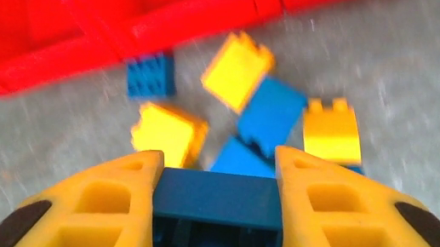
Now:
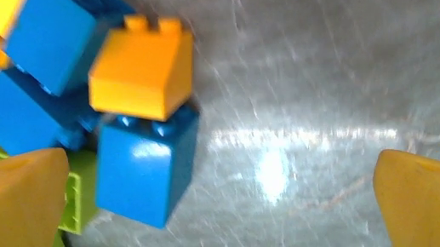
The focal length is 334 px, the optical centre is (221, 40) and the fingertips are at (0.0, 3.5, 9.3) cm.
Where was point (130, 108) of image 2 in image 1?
[336, 156]
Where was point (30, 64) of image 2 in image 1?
[258, 132]
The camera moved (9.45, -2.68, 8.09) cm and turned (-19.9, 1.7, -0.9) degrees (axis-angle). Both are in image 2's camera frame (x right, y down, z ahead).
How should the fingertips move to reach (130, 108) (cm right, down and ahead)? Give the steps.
Same point in image 1: (336, 156)
Lens distortion: small
With the camera's turn undone = (336, 156) rotated by (19.9, -1.7, 0.9) degrees = (318, 37)
Parallax in x = 318 - 130 = 188 px
Pixels from centre = 318 - 221 = 97 px
Depth = (focal length * move right - pixels from centre * move ahead) / parallax = (334 * 9.45 - 97 * 8.09) / 188 = (3156.3 - 784.73) / 188 = 2371.57 / 188 = 12.6 cm
Right of the camera = (x - centre x) * depth / focal length = (130 - 221) * 12.6 / 334 = -3.4 cm
Down from the camera = (y - centre y) * depth / focal length = (108 - 40) * 12.6 / 334 = 2.6 cm
Offset = (right, down, depth) - fingertips = (-3.4, 2.6, 12.6) - (0.0, 3.5, 9.3) = (-3.4, -0.9, 3.3) cm
Between the fingers? no
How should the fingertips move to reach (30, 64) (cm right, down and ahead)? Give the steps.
Same point in image 1: (258, 132)
Lens distortion: small
With the camera's turn undone = (258, 132) rotated by (19.9, -1.7, 0.9) degrees = (246, 14)
Parallax in x = 246 - 30 = 216 px
Pixels from centre = 246 - 221 = 25 px
Depth = (focal length * move right - pixels from centre * move ahead) / parallax = (334 * 9.45 - 25 * 8.09) / 216 = (3156.3 - 202.25) / 216 = 2954.05 / 216 = 13.7 cm
Right of the camera = (x - centre x) * depth / focal length = (30 - 221) * 13.7 / 334 = -7.8 cm
Down from the camera = (y - centre y) * depth / focal length = (64 - 40) * 13.7 / 334 = 1.0 cm
Offset = (right, down, depth) - fingertips = (-7.8, 1.0, 13.7) - (0.0, 3.5, 9.3) = (-7.8, -2.5, 4.4) cm
Between the fingers? no
